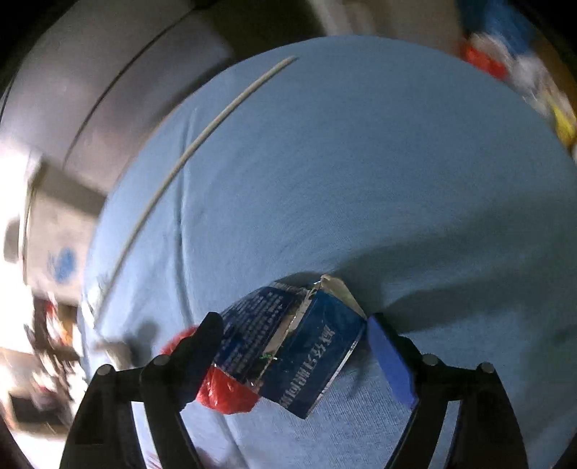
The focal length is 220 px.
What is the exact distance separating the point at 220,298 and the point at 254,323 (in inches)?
2.47

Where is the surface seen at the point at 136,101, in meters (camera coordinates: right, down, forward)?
(-0.364, -0.357, 0.332)

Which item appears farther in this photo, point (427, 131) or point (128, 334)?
point (128, 334)

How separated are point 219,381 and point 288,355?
0.126ft

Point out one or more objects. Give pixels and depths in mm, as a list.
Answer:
- blue wrapper [310, 357]: 97 mm

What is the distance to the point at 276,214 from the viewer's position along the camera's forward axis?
0.515 feet

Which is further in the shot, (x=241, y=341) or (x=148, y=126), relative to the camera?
(x=148, y=126)

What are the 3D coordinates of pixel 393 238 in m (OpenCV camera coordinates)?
(0.059, -0.009, 0.119)

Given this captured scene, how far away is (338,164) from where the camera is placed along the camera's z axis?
5.80 inches

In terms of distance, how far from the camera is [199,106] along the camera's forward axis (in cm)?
29.0

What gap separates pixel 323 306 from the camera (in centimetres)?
10.8

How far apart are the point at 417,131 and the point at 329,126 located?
2.82 inches

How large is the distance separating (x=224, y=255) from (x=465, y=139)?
8.16 inches

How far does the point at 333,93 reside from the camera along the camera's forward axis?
171 mm

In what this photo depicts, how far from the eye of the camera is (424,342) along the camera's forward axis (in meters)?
0.096

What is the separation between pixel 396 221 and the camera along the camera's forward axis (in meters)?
0.121

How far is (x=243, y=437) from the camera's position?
0.119 meters

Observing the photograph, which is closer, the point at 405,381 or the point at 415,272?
the point at 405,381
